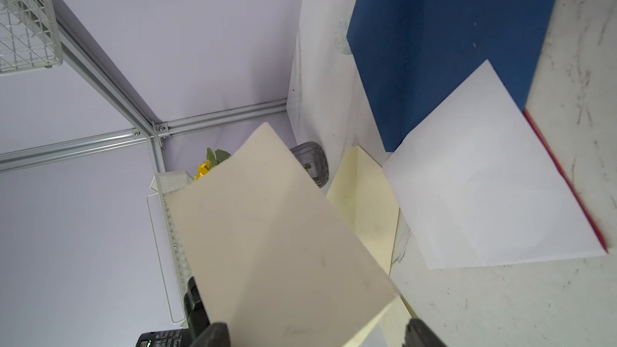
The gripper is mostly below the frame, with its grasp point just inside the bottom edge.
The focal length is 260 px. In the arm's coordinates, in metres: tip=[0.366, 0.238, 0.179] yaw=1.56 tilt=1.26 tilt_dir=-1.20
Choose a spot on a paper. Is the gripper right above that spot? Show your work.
Paper: pixel (277, 250)
Where the gripper would land: (616, 214)
Gap right in the picture ≈ -0.040 m
Gap up in the picture ≈ -0.005 m
Picture right, in the arm's axes = (cos(yaw), sin(yaw)) = (cos(1.56), sin(1.56)) = (0.011, 1.000)
Picture up, in the arm's axes = (-sin(yaw), cos(yaw)) = (-1.000, 0.011)
Move = gap right × picture right + gap up × picture up = -0.040 × (0.011, 1.000) + (-0.005) × (-1.000, 0.011) = (0.005, -0.040) m
Target = tip + move = (0.366, 0.238) + (0.005, -0.040) = (0.371, 0.198) m
Distance to move = √(0.005² + (-0.040)²) = 0.040 m
Lined up (within 0.02 m)? 0.040 ≥ 0.02, so no
